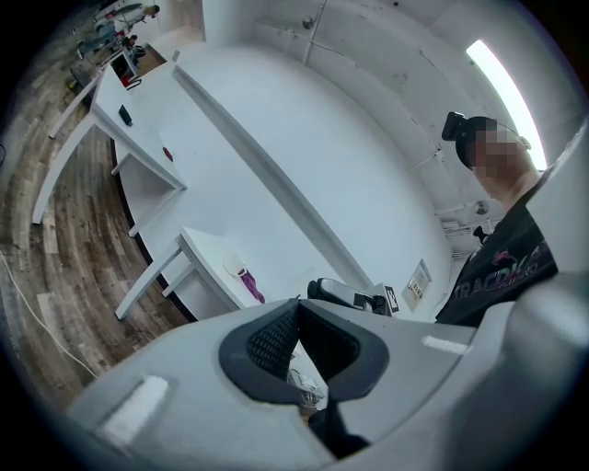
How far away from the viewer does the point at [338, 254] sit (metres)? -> 1.258 m
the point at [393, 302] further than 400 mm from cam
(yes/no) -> No
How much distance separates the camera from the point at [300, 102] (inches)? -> 49.1 in
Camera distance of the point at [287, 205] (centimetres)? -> 122.0 cm
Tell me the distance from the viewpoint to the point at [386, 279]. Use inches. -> 46.2 in
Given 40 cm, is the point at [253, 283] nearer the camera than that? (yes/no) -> No
